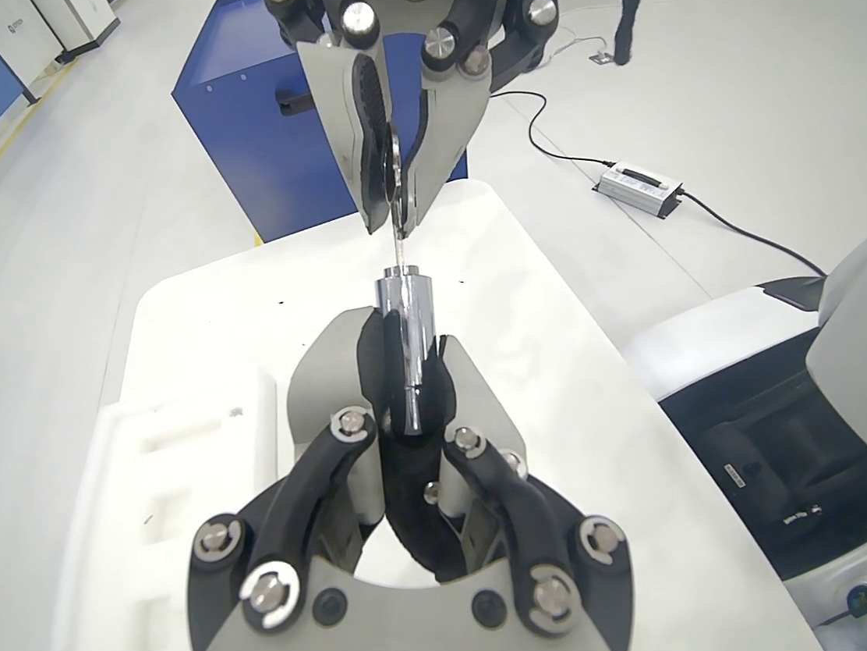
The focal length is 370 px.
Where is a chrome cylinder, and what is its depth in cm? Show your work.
Pixel: (401, 290)
Opposite edges: (402, 268), (418, 434)
Size in the image = √((418 − 402)² + (434 − 268)²) = 167 px
True size ≈ 5.3 cm
Distance = focal length × true size / size in the image = 370 × 5.3 / 167 = 11.7 cm
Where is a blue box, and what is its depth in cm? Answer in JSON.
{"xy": [274, 158], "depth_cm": 58.4}
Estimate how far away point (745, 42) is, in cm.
192.6
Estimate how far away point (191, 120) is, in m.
0.515
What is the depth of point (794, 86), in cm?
164.5
